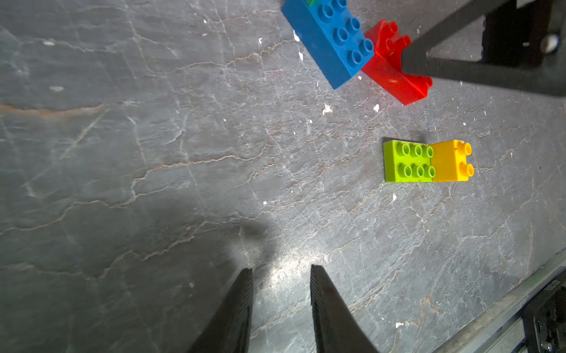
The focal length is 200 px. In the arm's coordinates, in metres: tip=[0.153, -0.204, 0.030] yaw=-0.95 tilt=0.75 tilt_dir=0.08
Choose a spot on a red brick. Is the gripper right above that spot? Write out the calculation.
Red brick: at (389, 73)
Going straight down, the gripper lands at: (266, 267)
Offset right in the image ≈ 0.099 m
Offset up in the image ≈ 0.131 m
Image right, in the arm's axes = (cos(yaw), sin(yaw)) = (cos(-0.95), sin(-0.95)) = (0.582, -0.813)
Image up, in the arm's axes = (-sin(yaw), cos(yaw)) = (0.813, 0.582)
Move = offset right × image right + offset up × image up = 0.099 × (0.582, -0.813) + 0.131 × (0.813, 0.582) = (0.164, -0.004) m
Target = tip + move = (0.153, -0.204) + (0.164, -0.004) = (0.317, -0.208) m
Length of the move = √(0.164² + (-0.004)²) = 0.164 m
Lined up (within 0.02 m)? 0.164 ≥ 0.02, so no
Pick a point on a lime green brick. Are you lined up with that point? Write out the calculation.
Lime green brick: at (404, 161)
Going straight down, the gripper lands at: (266, 267)
Offset right in the image ≈ 0.112 m
Offset up in the image ≈ 0.065 m
Image right, in the arm's axes = (cos(yaw), sin(yaw)) = (cos(-0.95), sin(-0.95)) = (0.582, -0.813)
Image up, in the arm's axes = (-sin(yaw), cos(yaw)) = (0.813, 0.582)
Move = offset right × image right + offset up × image up = 0.112 × (0.582, -0.813) + 0.065 × (0.813, 0.582) = (0.118, -0.053) m
Target = tip + move = (0.153, -0.204) + (0.118, -0.053) = (0.271, -0.257) m
Length of the move = √(0.118² + (-0.053)²) = 0.129 m
Lined up (within 0.02 m)? 0.129 ≥ 0.02, so no
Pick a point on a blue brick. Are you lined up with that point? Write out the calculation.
Blue brick: at (330, 43)
Going straight down, the gripper lands at: (266, 267)
Offset right in the image ≈ 0.034 m
Offset up in the image ≈ 0.130 m
Image right, in the arm's axes = (cos(yaw), sin(yaw)) = (cos(-0.95), sin(-0.95)) = (0.582, -0.813)
Image up, in the arm's axes = (-sin(yaw), cos(yaw)) = (0.813, 0.582)
Move = offset right × image right + offset up × image up = 0.034 × (0.582, -0.813) + 0.130 × (0.813, 0.582) = (0.125, 0.048) m
Target = tip + move = (0.153, -0.204) + (0.125, 0.048) = (0.278, -0.156) m
Length of the move = √(0.125² + 0.048²) = 0.134 m
Lined up (within 0.02 m)? 0.134 ≥ 0.02, so no
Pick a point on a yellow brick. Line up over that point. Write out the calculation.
Yellow brick: at (450, 161)
Going straight down, the gripper lands at: (266, 267)
Offset right in the image ≈ 0.148 m
Offset up in the image ≈ 0.065 m
Image right, in the arm's axes = (cos(yaw), sin(yaw)) = (cos(-0.95), sin(-0.95)) = (0.582, -0.813)
Image up, in the arm's axes = (-sin(yaw), cos(yaw)) = (0.813, 0.582)
Move = offset right × image right + offset up × image up = 0.148 × (0.582, -0.813) + 0.065 × (0.813, 0.582) = (0.139, -0.082) m
Target = tip + move = (0.153, -0.204) + (0.139, -0.082) = (0.292, -0.286) m
Length of the move = √(0.139² + (-0.082)²) = 0.161 m
Lined up before the move (within 0.02 m)? 0.161 ≥ 0.02, so no
